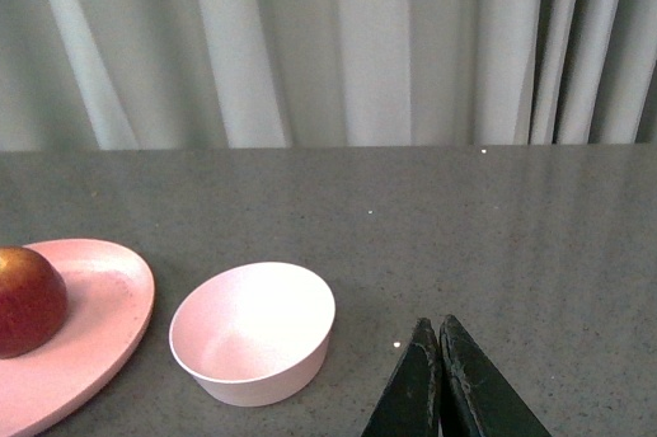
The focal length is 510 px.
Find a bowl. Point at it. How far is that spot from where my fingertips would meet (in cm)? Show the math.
Where the fingertips would meet: pixel (436, 330), depth ≈ 10.0 cm
Bowl: pixel (248, 334), depth ≈ 41.3 cm
Forward = object depth − fingertip depth = 41.3 − 10.0 = 31.3 cm
Right of the fingertips ≈ -12.9 cm
Down from the fingertips ≈ 7.4 cm
Straight-line distance = √(forward² + right² + down²) = √(31.3² + (-12.9)² + 7.4²) = 34.7 cm
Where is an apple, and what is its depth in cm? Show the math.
Location: (28, 290)
Opposite edges: (29, 249), (29, 351)
Apparent size = 351 − 249 = 102 px
Actual size ≈ 8.1 cm
Depth = focal length × actual size / apparent size = 510 × 8.1 / 102 = 40.5 cm
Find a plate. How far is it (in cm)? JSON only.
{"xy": [42, 385], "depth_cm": 37.0}
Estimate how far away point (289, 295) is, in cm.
42.9
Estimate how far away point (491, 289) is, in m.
0.462
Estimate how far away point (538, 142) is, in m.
0.728
